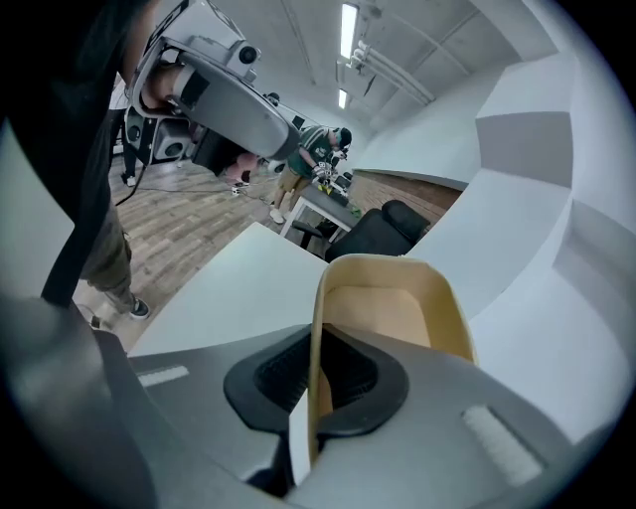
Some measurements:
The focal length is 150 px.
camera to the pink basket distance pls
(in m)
can't see any pink basket
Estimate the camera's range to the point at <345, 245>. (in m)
1.069
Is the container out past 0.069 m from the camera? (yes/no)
yes
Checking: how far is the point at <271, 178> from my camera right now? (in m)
3.521
